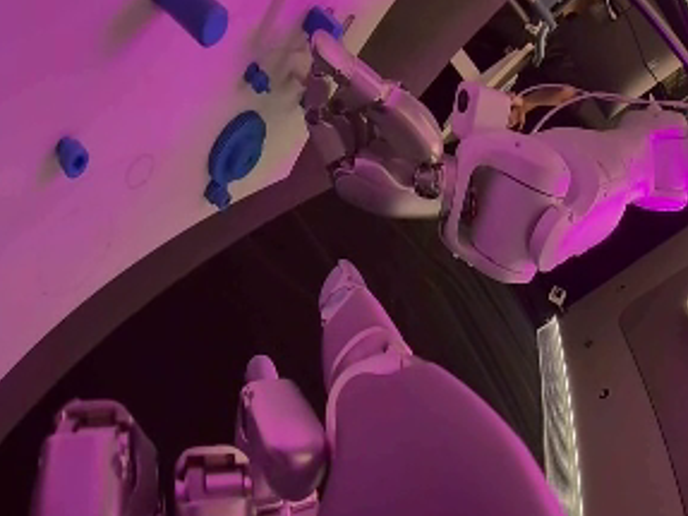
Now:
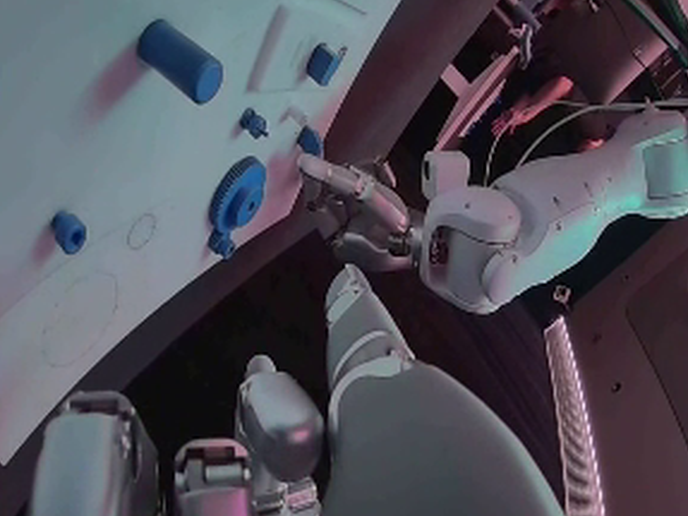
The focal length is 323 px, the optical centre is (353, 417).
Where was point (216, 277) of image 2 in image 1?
[212, 228]
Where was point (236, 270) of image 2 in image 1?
[231, 224]
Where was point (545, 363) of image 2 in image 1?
[535, 363]
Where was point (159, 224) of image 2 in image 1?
[158, 165]
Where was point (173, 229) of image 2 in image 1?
[172, 172]
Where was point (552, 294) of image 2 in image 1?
[548, 294]
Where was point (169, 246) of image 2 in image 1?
[166, 189]
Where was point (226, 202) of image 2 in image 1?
[225, 153]
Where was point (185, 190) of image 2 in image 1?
[186, 136]
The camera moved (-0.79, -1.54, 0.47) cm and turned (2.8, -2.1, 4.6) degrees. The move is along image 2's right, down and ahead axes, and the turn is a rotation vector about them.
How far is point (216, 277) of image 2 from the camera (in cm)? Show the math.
Match in image 1: (212, 228)
Lens distortion: too large to triangulate
Depth by eye ≈ 35.8 cm
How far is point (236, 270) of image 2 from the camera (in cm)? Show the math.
Match in image 1: (231, 224)
Lens distortion: too large to triangulate
Depth by eye ≈ 39.5 cm
